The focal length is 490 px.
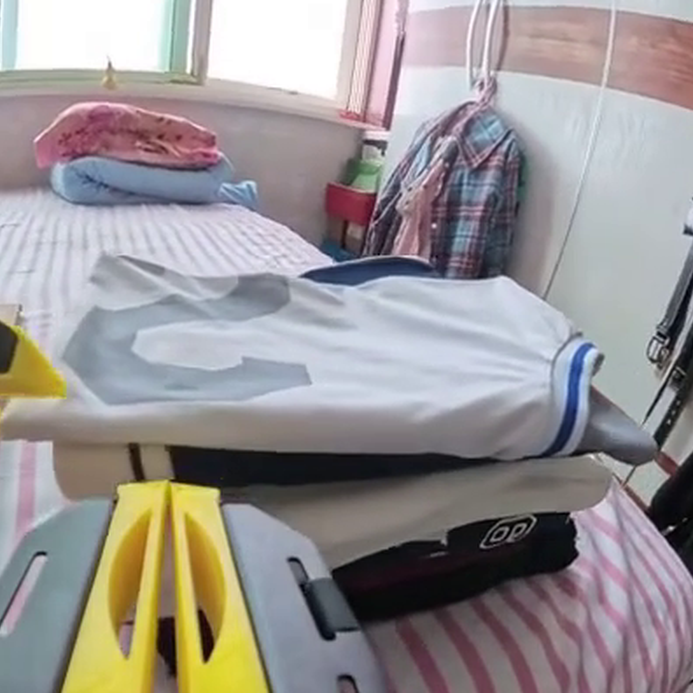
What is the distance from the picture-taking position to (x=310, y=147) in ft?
7.654

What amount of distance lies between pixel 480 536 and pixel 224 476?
0.693 ft

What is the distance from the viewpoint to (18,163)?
1663 millimetres

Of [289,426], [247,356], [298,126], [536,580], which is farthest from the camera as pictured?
[298,126]

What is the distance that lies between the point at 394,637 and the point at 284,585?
0.950 ft

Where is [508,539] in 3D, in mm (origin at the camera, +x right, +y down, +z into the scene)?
(134, 140, 368)

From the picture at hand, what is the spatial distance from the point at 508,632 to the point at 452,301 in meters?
0.258

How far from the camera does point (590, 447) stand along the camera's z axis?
31.6 centimetres

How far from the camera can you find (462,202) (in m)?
1.571

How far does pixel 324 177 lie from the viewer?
2.428 m

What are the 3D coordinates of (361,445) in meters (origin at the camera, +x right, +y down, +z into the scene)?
(0.008, 0.046, 0.238)

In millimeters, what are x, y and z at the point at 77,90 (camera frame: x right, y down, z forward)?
(-952, -1102, 1698)

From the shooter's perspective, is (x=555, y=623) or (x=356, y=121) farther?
(x=356, y=121)

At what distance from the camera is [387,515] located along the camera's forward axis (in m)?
0.261

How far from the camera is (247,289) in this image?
0.359m

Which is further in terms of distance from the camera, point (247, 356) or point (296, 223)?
point (296, 223)

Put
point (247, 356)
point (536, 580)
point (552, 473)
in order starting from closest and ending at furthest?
point (247, 356)
point (552, 473)
point (536, 580)

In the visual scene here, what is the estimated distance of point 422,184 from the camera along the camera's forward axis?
5.360ft

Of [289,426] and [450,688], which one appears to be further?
[450,688]

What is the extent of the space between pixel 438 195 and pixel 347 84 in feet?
4.456

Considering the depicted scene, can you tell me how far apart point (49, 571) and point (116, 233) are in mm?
1240

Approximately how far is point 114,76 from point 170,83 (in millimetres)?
254

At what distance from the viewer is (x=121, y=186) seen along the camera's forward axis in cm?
146.8
